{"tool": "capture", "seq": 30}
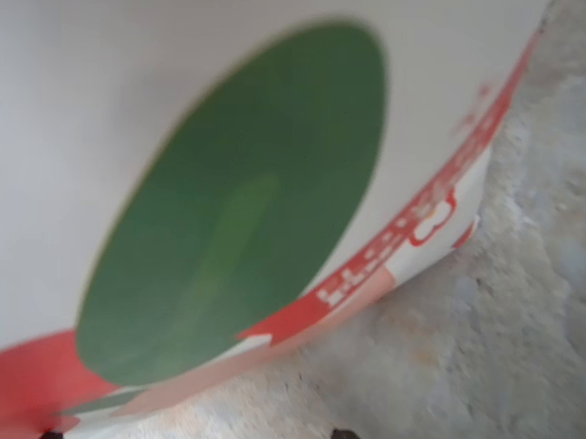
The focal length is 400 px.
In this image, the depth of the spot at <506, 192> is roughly six inches.
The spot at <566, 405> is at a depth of five inches.
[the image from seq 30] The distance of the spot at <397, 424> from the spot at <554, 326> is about two inches.
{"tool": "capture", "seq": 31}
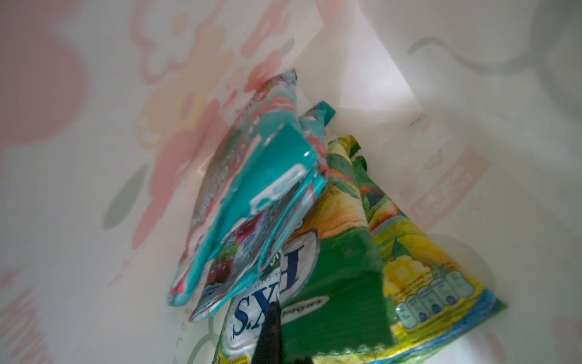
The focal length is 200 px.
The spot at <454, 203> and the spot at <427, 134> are two inches apart.
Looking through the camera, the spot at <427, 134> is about seven inches away.
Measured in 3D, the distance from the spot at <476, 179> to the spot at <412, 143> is two inches.
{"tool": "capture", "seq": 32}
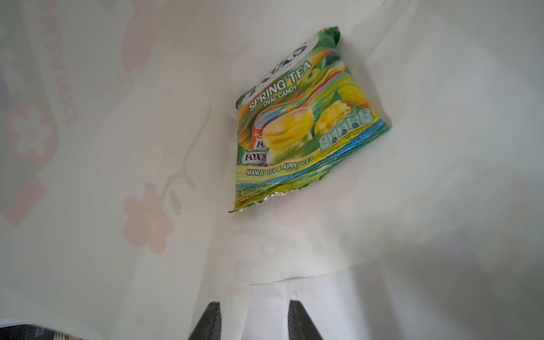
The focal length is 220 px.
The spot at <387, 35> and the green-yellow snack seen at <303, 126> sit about four inches from each other.
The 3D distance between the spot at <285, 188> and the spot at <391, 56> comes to five inches.
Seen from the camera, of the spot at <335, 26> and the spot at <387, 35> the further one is the spot at <335, 26>.
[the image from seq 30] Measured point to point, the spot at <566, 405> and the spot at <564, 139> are three inches apart.
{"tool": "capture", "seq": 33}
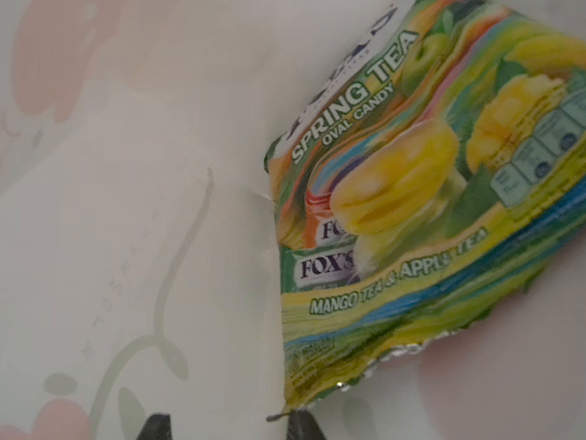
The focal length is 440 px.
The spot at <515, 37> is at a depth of seven inches.
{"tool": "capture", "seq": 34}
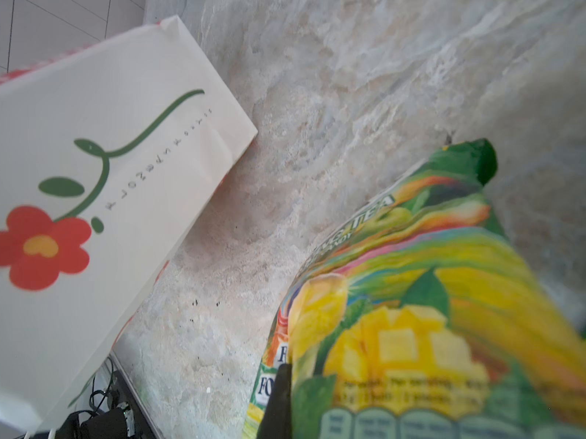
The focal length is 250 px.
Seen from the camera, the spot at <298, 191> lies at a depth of nine inches.
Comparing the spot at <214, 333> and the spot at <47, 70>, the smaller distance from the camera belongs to the spot at <47, 70>.
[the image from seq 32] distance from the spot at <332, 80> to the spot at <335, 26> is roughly three inches
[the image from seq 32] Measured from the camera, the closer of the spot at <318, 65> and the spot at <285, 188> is the spot at <285, 188>.
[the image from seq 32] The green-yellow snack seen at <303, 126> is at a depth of eight inches.
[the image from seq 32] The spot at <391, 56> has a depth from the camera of seven inches.
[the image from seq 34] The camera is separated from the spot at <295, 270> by nine inches.
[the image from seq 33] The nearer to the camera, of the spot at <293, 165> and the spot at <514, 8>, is the spot at <514, 8>.
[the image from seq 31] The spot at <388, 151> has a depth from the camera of seven inches.
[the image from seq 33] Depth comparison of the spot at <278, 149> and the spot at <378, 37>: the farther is the spot at <278, 149>.
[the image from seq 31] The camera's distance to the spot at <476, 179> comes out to six inches.
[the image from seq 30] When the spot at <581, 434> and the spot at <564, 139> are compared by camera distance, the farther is the spot at <564, 139>.
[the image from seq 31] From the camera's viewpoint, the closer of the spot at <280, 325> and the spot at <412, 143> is the spot at <280, 325>.
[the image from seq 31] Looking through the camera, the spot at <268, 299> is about five inches away.
